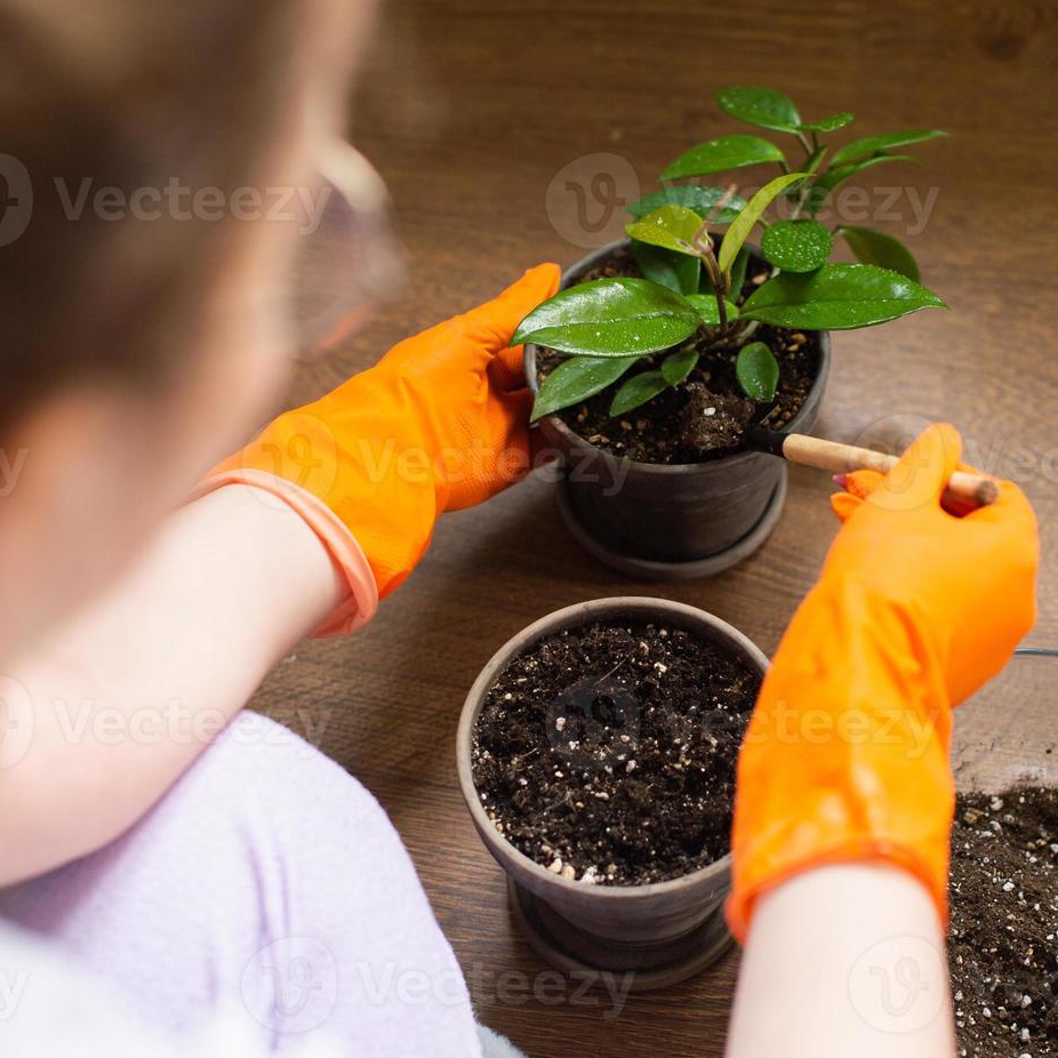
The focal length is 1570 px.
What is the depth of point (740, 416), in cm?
72.6
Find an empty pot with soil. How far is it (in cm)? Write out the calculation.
Position in the image: (611, 783)
Endpoints: (611, 600), (615, 971)
Apparent size = sqrt((615 - 611)^2 + (971 - 600)^2) = 371 px
True size: about 15.6 cm
Distance = focal length * true size / apparent size = 1570 * 15.6 / 371 = 66.0 cm
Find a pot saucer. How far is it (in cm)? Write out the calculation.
Position in the image: (674, 567)
Endpoints: (582, 546), (771, 535)
Apparent size = sqrt((771 - 582)^2 + (546 - 535)^2) = 189 px
True size: about 9.6 cm
Distance = focal length * true size / apparent size = 1570 * 9.6 / 189 = 79.7 cm
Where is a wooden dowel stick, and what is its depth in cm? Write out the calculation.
Position in the image: (882, 464)
Endpoints: (785, 443), (999, 496)
Apparent size = sqrt((999 - 785)^2 + (496 - 443)^2) = 220 px
True size: about 9.4 cm
Distance = focal length * true size / apparent size = 1570 * 9.4 / 220 = 67.1 cm
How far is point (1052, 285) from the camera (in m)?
0.880
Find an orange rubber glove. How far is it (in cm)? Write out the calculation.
Position in the image: (879, 678)
Endpoints: (743, 936), (955, 435)
Apparent size = sqrt((955 - 743)^2 + (936 - 435)^2) = 544 px
True size: about 20.9 cm
Distance = focal length * true size / apparent size = 1570 * 20.9 / 544 = 60.3 cm
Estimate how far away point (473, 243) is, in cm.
91.2
